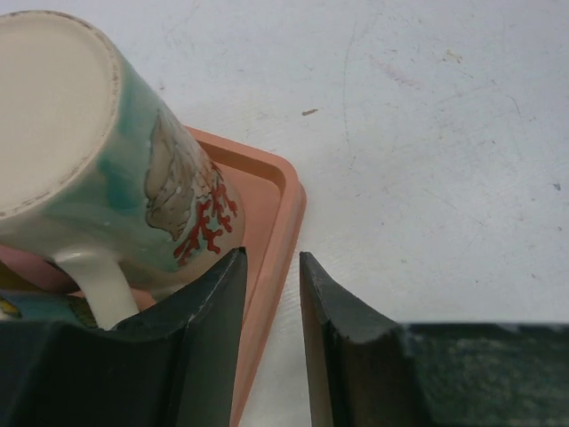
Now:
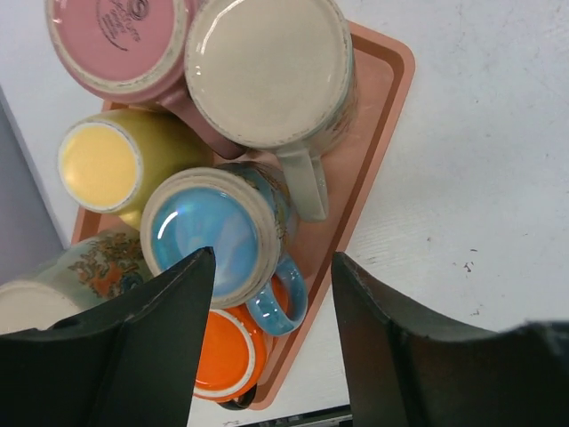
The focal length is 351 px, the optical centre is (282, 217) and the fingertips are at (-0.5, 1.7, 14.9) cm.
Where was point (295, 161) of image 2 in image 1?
[91, 273]
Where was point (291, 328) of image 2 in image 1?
out of view
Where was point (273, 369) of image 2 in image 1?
out of view
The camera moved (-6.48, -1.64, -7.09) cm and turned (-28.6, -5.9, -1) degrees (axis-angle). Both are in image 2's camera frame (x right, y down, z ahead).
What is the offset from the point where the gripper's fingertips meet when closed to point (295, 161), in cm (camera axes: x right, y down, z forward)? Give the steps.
In image 1: (91, 273)
Lens distortion: small
Corrected for the turn = (91, 273) rotated by (28.6, 5.9, 1) degrees = (129, 91)
Parallax in x = 129 − 295 = -166 px
Pixels from centre = 129 − 282 = -153 px
Depth = (focal length × move right − pixels from centre × move ahead) ÷ parallax = (351 × (-6.48) − (-153) × (-7.09)) ÷ (-166) = (-2274.48 − 1084.77) ÷ (-166) = -3359.25 ÷ (-166) = 20.2 cm
Right of the camera = (x − centre x) × depth ÷ focal length = (295 − 282) × 20.2 ÷ 351 = 0.7 cm
Down from the camera = (y − centre y) × depth ÷ focal length = (161 − 217) × 20.2 ÷ 351 = -3.2 cm
From the fingertips = (right, down, depth) − fingertips = (0.7, -3.2, 20.2) − (-0.5, 1.7, 14.9) = (1.2, -4.9, 5.3) cm
If I closed now, would that point be between the fingertips? no
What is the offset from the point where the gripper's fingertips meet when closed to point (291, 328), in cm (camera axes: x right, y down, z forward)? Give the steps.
In image 1: out of view, so can't triangulate
Estimated depth ≈ 23.2 cm
Right of the camera = (x − centre x) × depth ÷ focal length = (291 − 282) × 23.2 ÷ 351 = 0.6 cm
Down from the camera = (y − centre y) × depth ÷ focal length = (328 − 217) × 23.2 ÷ 351 = 7.3 cm
From the fingertips = (right, down, depth) − fingertips = (0.6, 7.3, 23.2) − (-0.5, 1.7, 14.9) = (1.1, 5.6, 8.3) cm
If I closed now, would that point be between the fingertips? no
